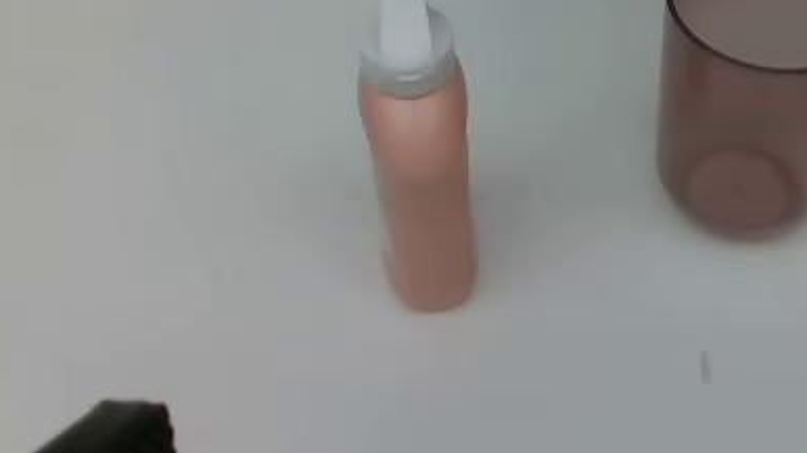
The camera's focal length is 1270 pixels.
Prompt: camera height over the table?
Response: Around 37.9 centimeters

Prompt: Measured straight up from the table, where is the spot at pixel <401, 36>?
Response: Around 11.2 centimeters

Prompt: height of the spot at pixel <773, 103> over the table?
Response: Around 8.4 centimeters

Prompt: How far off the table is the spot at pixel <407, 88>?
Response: Around 10.2 centimeters

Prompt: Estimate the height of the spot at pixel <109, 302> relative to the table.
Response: Around 0.0 centimeters

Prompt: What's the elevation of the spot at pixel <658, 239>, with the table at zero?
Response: Around 0.0 centimeters

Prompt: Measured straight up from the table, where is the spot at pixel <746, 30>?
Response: Around 5.8 centimeters

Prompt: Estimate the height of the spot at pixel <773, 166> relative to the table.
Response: Around 4.9 centimeters

